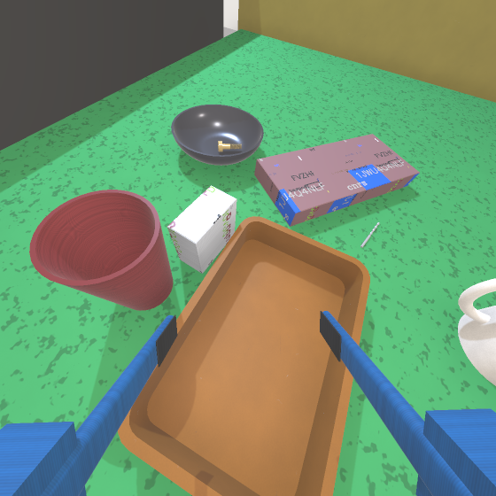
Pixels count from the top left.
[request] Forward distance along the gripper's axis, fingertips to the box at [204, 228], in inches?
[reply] 3.2 inches.
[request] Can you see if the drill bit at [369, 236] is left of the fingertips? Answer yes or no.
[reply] No.
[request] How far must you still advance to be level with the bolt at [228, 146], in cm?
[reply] 24.6 centimetres.
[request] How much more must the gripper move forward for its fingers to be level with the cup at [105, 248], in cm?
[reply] 7.8 centimetres.
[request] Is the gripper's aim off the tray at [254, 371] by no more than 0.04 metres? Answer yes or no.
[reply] No.
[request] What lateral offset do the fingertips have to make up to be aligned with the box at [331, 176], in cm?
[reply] 11.9 centimetres to the right.
